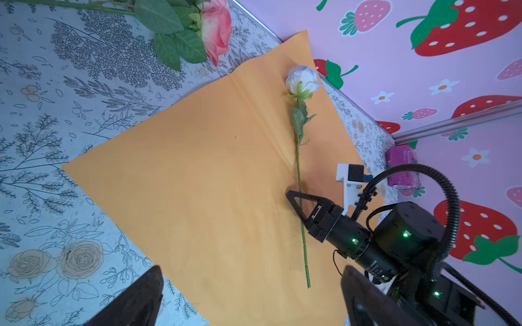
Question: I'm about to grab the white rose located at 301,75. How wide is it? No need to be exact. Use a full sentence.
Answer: Edge to edge, the white rose located at 301,75 spans 7 cm.

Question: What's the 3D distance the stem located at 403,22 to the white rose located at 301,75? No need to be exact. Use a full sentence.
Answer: The distance from the stem located at 403,22 to the white rose located at 301,75 is 24 cm.

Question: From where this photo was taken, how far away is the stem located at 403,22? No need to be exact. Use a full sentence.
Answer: The camera sees the stem located at 403,22 at a depth of 39 cm.

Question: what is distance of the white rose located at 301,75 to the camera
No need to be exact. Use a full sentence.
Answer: The estimated depth of the white rose located at 301,75 from the camera is 39 cm.

